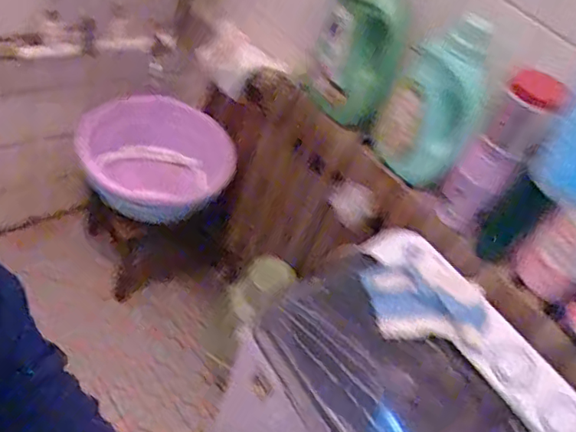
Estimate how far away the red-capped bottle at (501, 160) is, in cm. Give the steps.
Endpoints: (548, 74), (450, 227)
True span ≈ 29.1 cm
Span in pixels = √((548 − 450)² + (227 − 74)²) = 182 px
Focal length ≈ 550 px
Distance from the camera = focal length × true span / span in pixels = 550 × 29.1 / 182 = 87.9 cm
